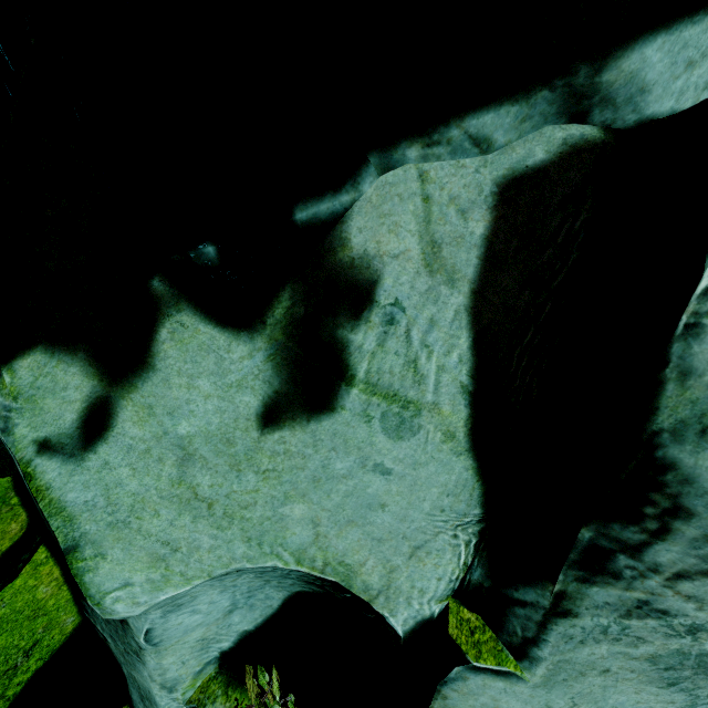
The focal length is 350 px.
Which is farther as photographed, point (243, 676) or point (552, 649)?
point (243, 676)

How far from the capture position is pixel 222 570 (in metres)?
1.44

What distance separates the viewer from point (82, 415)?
1.33m

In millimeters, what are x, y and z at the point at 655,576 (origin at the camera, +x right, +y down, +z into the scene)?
(922, 682, 1083)

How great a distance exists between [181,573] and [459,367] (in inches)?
53.9

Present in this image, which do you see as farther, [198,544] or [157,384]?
[198,544]

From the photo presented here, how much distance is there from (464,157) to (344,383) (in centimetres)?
89

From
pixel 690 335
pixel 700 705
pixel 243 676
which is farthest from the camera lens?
pixel 243 676

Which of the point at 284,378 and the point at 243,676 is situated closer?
the point at 284,378

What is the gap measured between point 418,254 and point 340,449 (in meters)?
0.78

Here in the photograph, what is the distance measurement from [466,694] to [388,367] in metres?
1.32

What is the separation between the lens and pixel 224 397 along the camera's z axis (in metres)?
1.32

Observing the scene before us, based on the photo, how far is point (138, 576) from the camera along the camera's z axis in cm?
141

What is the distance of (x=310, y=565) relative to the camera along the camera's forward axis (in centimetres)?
144

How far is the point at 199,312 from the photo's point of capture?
129 cm

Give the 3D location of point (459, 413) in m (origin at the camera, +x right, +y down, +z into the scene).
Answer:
(0.40, 0.22, 1.34)

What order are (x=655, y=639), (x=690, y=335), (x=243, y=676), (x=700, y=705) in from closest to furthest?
1. (x=690, y=335)
2. (x=655, y=639)
3. (x=700, y=705)
4. (x=243, y=676)

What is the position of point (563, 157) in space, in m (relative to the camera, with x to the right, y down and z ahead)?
(0.70, -0.66, 1.18)

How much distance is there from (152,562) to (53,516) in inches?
15.9

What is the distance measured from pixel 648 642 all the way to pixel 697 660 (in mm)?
168

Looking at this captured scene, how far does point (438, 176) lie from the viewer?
4.05 feet

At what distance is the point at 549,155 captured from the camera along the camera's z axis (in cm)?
119

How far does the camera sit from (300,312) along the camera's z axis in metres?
1.32
